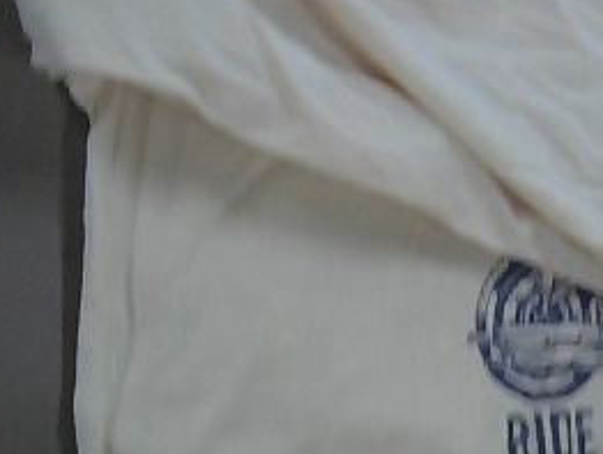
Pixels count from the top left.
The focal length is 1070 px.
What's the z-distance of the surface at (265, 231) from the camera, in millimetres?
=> approximately 335mm
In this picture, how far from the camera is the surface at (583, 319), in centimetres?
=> approximately 36.4cm
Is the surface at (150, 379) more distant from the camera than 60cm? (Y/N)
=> N
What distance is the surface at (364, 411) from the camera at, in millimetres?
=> approximately 329mm
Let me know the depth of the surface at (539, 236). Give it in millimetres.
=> approximately 363mm
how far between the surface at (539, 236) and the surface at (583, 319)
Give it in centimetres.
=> approximately 3.3cm
